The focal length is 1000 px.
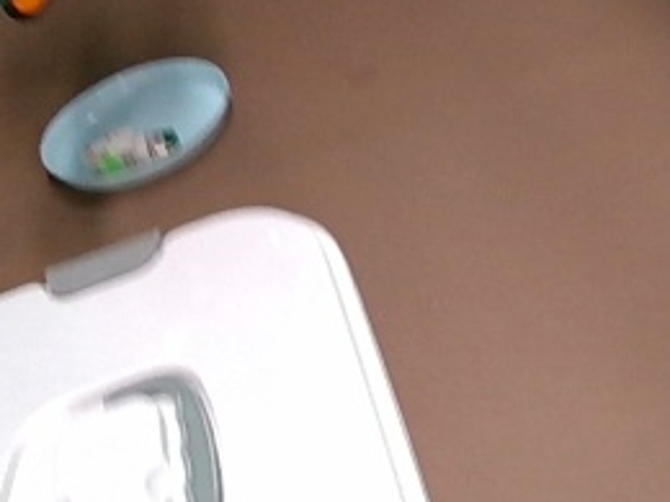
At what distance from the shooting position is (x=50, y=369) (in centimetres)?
48.4

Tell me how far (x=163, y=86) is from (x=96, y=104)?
0.067 meters

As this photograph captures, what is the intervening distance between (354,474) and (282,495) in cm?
2.9

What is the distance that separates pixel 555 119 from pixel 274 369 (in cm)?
42.1

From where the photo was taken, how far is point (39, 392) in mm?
474

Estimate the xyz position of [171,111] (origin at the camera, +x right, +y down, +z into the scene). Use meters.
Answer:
(-0.153, -0.131, 0.935)

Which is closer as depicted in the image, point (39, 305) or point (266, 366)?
point (266, 366)

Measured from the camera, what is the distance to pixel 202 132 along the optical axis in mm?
889

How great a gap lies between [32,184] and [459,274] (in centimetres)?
45.5

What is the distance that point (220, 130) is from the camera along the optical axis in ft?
2.992

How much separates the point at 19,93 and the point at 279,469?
0.805 metres

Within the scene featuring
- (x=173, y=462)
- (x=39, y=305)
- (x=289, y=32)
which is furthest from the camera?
(x=289, y=32)

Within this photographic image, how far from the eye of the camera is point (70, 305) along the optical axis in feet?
1.688

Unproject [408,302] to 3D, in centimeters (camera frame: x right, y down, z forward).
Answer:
(5.0, 3.4, 67.5)

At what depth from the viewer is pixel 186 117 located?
0.919 m

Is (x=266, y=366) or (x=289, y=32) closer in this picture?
(x=266, y=366)

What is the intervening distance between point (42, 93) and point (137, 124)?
19.7 centimetres

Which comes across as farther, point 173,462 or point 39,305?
point 39,305

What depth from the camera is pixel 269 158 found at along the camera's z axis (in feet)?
2.802

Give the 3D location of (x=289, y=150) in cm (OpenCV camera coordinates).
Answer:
(-3.8, -8.7, 85.5)

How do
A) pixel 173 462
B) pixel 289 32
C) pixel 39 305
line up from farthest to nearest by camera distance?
pixel 289 32, pixel 39 305, pixel 173 462

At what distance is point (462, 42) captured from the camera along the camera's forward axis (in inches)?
35.68

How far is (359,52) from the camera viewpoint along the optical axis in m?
0.949
